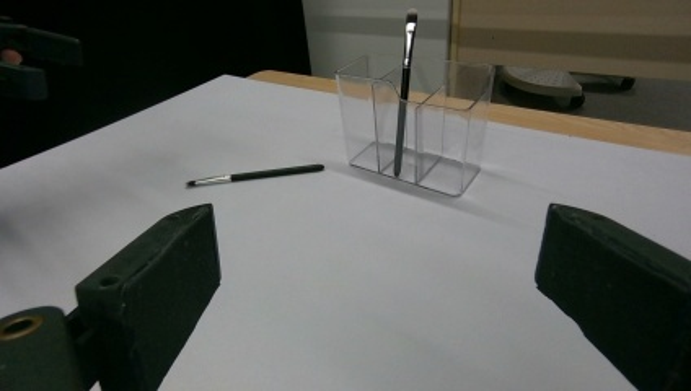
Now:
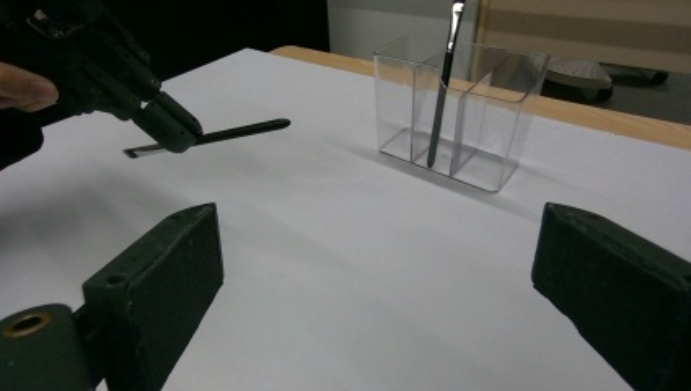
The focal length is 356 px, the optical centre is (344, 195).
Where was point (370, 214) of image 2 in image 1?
[341, 224]
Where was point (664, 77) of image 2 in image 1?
[631, 83]
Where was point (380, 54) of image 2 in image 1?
[340, 73]
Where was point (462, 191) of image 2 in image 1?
[427, 197]
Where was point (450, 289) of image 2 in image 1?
[416, 289]
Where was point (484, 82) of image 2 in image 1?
[440, 93]
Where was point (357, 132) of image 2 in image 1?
[329, 148]
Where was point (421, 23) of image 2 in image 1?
[396, 43]
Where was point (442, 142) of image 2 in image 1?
[407, 152]
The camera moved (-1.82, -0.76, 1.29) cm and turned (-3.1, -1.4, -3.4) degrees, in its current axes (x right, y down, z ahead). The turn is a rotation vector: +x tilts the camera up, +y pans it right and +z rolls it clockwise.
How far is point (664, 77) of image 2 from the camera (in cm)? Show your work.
Match in image 1: (631, 83)
Lens distortion: small
With the camera's turn undone = (631, 83) rotated by (3.1, 1.4, 3.4) degrees = (658, 77)
Disparity in x = 658 - 664 = -6 px, too small to triangulate
Depth ≈ 169.5 cm
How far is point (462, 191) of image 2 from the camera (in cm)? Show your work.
Match in image 1: (427, 197)
Lens distortion: small
With the camera's turn undone = (427, 197) rotated by (3.1, 1.4, 3.4) degrees = (437, 183)
Disparity in x = 437 - 462 = -25 px
Pixels from centre = 437 - 344 = 93 px
Depth = (focal length × move right - pixels from centre × move ahead) / disparity = (356 × (-1.82) - 93 × 1.29) / (-25) = (-647.92 - 119.97) / (-25) = -767.89 / (-25) = 30.7 cm
